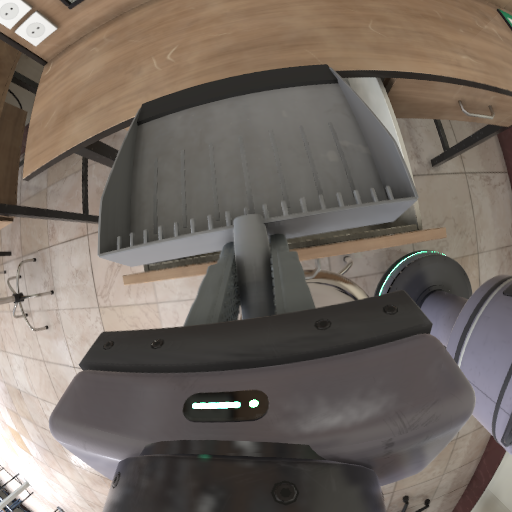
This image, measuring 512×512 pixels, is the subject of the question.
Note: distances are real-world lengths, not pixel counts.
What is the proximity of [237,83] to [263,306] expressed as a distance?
25.2 centimetres

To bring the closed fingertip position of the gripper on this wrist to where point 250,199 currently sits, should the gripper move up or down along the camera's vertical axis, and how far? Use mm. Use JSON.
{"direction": "up", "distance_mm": 46}

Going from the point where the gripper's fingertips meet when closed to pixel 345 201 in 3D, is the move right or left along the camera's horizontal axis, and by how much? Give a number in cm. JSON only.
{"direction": "right", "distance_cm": 7.5}

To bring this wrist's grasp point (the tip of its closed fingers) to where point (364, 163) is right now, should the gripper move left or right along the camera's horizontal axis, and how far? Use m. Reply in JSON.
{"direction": "right", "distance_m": 0.099}

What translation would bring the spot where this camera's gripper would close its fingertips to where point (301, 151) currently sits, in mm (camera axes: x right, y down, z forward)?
(41, -93, 29)

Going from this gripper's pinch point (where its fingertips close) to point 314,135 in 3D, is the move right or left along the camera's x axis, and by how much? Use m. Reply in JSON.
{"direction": "right", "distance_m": 0.055}

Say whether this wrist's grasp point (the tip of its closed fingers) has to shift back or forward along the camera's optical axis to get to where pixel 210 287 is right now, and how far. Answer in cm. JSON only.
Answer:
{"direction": "back", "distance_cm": 6.4}

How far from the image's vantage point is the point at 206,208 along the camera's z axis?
21.5cm

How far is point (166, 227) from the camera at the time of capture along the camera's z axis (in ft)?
0.710

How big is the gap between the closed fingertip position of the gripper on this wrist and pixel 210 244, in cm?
3.5

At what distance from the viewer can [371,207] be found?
0.154 m

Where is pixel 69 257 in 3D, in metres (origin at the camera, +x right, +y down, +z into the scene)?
(-1.122, 0.009, 1.223)

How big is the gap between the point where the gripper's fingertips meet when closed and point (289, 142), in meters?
0.113

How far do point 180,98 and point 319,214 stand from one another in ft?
0.747

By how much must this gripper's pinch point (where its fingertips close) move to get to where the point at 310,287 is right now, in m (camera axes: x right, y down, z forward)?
(0.112, 0.067, 0.321)

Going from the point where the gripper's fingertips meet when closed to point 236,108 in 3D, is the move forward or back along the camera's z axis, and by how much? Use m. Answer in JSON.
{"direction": "forward", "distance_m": 0.048}

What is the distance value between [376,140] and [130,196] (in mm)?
240

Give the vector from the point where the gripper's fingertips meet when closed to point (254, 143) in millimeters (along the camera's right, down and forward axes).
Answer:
(-2, -104, 36)

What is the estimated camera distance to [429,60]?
10.00 inches

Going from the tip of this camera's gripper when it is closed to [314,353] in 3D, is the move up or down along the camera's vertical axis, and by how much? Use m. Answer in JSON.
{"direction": "down", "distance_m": 0.026}
